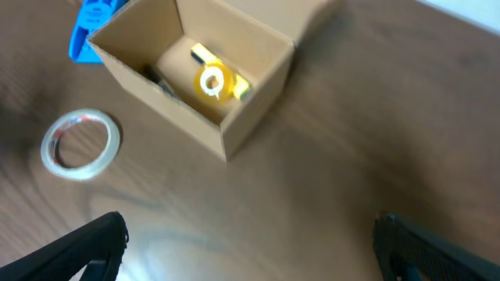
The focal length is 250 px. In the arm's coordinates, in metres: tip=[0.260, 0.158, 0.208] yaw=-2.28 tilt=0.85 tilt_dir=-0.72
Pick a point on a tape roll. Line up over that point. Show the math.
Tape roll: pixel (76, 174)
Going straight down, the gripper lands at: (245, 245)
Error right in the image ~ -0.214 m
Error up in the image ~ 0.079 m
Image right, in the arm's axes = (cos(yaw), sin(yaw)) = (cos(-2.28), sin(-2.28)) = (-0.651, -0.759)
Image up, in the arm's axes = (-sin(yaw), cos(yaw)) = (0.759, -0.651)
Move = error right * image right + error up * image up = -0.214 * (-0.651, -0.759) + 0.079 * (0.759, -0.651) = (0.199, 0.111) m
Target = tip + move = (0.260, 0.158) + (0.199, 0.111) = (0.459, 0.269) m
Length of the move = sqrt(0.199**2 + 0.111**2) = 0.228 m
Lined up before moving (within 0.02 m)? 0.228 >= 0.02, so no
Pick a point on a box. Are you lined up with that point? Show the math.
Box: pixel (251, 31)
Going straight down, the gripper lands at: (245, 245)
Error right in the image ~ 0.003 m
Error up in the image ~ 0.239 m
Image right, in the arm's axes = (cos(yaw), sin(yaw)) = (cos(-2.28), sin(-2.28)) = (-0.651, -0.759)
Image up, in the arm's axes = (-sin(yaw), cos(yaw)) = (0.759, -0.651)
Move = error right * image right + error up * image up = 0.003 * (-0.651, -0.759) + 0.239 * (0.759, -0.651) = (0.179, -0.158) m
Target = tip + move = (0.260, 0.158) + (0.179, -0.158) = (0.439, 0.000) m
Length of the move = sqrt(0.179**2 + (-0.158)**2) = 0.239 m
Lined up (within 0.02 m)? 0.239 >= 0.02, so no
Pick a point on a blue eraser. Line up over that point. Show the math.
Blue eraser: pixel (101, 14)
Going straight down, the gripper lands at: (245, 245)
Error right in the image ~ -0.228 m
Error up in the image ~ 0.327 m
Image right, in the arm's axes = (cos(yaw), sin(yaw)) = (cos(-2.28), sin(-2.28)) = (-0.651, -0.759)
Image up, in the arm's axes = (-sin(yaw), cos(yaw)) = (0.759, -0.651)
Move = error right * image right + error up * image up = -0.228 * (-0.651, -0.759) + 0.327 * (0.759, -0.651) = (0.397, -0.040) m
Target = tip + move = (0.260, 0.158) + (0.397, -0.040) = (0.657, 0.118) m
Length of the move = sqrt(0.397**2 + (-0.040)**2) = 0.399 m
Lined up before moving (within 0.02 m)? 0.399 >= 0.02, so no
